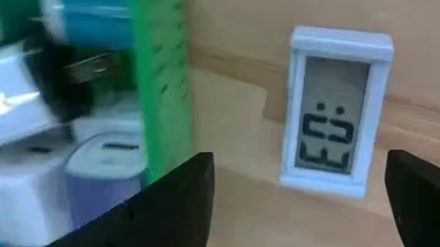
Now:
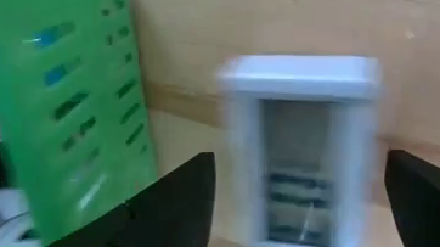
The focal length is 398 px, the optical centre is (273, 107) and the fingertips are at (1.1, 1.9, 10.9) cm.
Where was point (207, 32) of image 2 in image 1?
[239, 8]
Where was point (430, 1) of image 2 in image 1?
out of view
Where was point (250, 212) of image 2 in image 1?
[290, 142]
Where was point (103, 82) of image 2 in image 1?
[168, 41]
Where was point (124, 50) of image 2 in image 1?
[177, 20]
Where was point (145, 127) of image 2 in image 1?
[189, 77]
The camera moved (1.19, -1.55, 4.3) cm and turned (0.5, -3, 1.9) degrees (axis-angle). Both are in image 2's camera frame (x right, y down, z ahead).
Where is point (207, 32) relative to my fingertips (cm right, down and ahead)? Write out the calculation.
In image 1: (239, 8)
Lens distortion: small
With the camera's turn undone = (239, 8) rotated by (-0.5, 3, -1.9) degrees = (257, 13)
Parallax in x = 257 − 207 = 50 px
Pixels from centre = 257 − 273 = -16 px
Depth = (focal length × move right − pixels from centre × move ahead) ÷ parallax = (398 × 1.19 − (-16) × 4.3) ÷ 50 = (473.62 − (-68.8)) ÷ 50 = 542.42 ÷ 50 = 10.8 cm
Right of the camera = (x − centre x) × depth ÷ focal length = (207 − 273) × 10.8 ÷ 398 = -1.8 cm
Down from the camera = (y − centre y) × depth ÷ focal length = (32 − 107) × 10.8 ÷ 398 = -2.0 cm
Offset = (right, down, depth) − fingertips = (-1.8, -2.0, 10.8) − (1.1, 1.9, 10.9) = (-2.9, -3.9, -0.1) cm
Would closing now pinch that exact spot? no
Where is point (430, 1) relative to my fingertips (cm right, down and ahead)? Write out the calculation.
In image 1: out of view, so can't triangulate
Depth by eye ≈ 9.7 cm
Right of the camera = (x − centre x) × depth ÷ focal length = (430 − 273) × 9.7 ÷ 398 = 3.8 cm
Down from the camera = (y − centre y) × depth ÷ focal length = (1 − 107) × 9.7 ÷ 398 = -2.6 cm
Offset = (right, down, depth) − fingertips = (3.8, -2.6, 9.7) − (1.1, 1.9, 10.9) = (2.7, -4.5, -1.2) cm
Would closing now pinch that exact spot? no
